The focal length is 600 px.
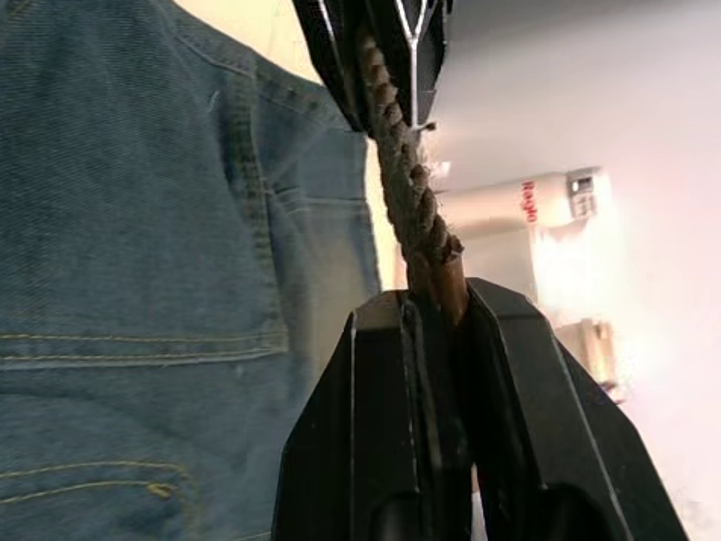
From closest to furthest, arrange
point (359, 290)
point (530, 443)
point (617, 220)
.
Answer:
point (530, 443) → point (359, 290) → point (617, 220)

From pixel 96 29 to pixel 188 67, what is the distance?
0.194 ft

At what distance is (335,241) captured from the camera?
0.433m

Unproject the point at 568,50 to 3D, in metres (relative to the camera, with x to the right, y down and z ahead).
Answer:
(0.298, -0.315, 0.839)

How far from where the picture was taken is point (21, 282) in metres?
0.178

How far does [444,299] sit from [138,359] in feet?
0.544

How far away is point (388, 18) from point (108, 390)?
0.155m

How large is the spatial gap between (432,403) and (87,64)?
0.204 metres

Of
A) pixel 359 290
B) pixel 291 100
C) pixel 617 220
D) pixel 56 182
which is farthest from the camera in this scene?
pixel 617 220

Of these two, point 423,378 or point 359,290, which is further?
point 359,290

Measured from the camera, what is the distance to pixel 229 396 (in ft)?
0.851

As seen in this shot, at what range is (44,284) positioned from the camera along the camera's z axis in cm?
18.5

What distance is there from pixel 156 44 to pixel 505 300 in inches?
9.14

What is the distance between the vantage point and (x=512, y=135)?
32.01 inches

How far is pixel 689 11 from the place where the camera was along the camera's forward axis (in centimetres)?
78.7

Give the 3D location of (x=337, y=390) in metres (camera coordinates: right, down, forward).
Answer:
(-0.003, 0.014, 0.068)

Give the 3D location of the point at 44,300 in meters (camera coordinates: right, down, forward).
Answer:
(-0.095, 0.009, 0.184)

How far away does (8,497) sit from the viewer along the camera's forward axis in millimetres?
158

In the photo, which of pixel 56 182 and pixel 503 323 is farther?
pixel 56 182

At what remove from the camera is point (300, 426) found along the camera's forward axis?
2.57 inches

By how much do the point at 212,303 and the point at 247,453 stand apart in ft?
0.223

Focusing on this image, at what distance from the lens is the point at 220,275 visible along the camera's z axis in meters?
0.271

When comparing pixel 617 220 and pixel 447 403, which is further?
pixel 617 220
